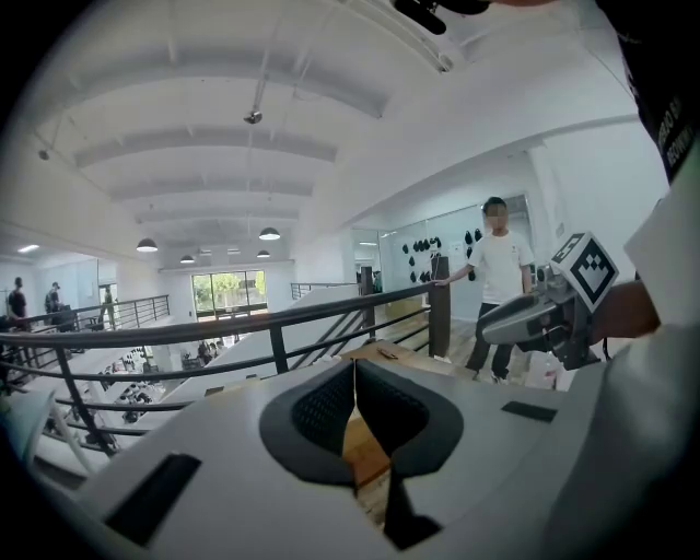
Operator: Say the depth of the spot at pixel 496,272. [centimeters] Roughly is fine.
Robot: 109 cm
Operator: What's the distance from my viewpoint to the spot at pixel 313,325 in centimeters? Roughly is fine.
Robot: 235 cm
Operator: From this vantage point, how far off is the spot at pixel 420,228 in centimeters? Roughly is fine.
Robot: 383 cm
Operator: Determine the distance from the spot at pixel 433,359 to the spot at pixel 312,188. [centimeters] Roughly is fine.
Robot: 492 cm
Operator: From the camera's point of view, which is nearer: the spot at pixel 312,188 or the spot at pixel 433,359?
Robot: the spot at pixel 433,359
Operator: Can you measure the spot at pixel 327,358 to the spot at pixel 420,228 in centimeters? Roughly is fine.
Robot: 398 cm
